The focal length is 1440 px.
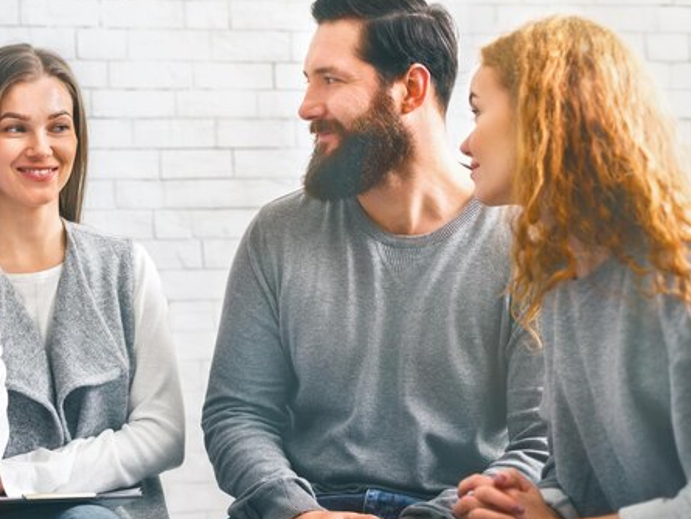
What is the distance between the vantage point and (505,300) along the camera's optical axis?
2.52 meters

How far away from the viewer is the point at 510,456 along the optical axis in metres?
2.42

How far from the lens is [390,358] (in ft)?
8.29

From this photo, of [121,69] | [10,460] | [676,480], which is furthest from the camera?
[121,69]

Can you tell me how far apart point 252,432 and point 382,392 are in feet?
0.78

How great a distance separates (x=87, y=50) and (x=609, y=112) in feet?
6.07

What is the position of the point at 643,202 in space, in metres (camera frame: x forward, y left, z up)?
(1.90, -0.39, 0.07)

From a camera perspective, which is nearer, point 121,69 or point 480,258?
point 480,258

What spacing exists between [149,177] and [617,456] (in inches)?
72.9

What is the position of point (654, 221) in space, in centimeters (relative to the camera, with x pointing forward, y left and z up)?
(186, -40, 5)

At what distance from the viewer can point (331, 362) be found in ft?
8.30

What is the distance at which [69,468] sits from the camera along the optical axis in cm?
245

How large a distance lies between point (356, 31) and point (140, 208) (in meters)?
1.04

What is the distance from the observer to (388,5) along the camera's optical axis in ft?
8.85

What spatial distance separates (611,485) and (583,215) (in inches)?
14.7

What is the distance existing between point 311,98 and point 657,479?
1069mm

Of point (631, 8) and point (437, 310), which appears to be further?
point (631, 8)

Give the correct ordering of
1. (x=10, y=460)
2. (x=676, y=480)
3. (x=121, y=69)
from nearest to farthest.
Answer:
(x=676, y=480) → (x=10, y=460) → (x=121, y=69)

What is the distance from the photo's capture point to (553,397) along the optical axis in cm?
208

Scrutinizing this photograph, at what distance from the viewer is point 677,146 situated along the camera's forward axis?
6.53 feet

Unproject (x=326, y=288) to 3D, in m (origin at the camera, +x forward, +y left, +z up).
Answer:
(2.56, 0.03, -0.05)

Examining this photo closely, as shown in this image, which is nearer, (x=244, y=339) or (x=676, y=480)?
(x=676, y=480)

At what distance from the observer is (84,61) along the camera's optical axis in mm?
3493
